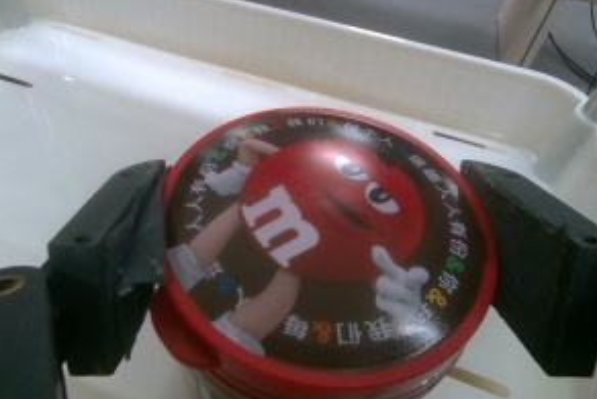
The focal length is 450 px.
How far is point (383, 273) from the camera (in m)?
0.07
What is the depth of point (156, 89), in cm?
23.5
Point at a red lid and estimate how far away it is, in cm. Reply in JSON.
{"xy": [326, 299], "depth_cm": 6.9}
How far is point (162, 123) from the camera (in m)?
0.21
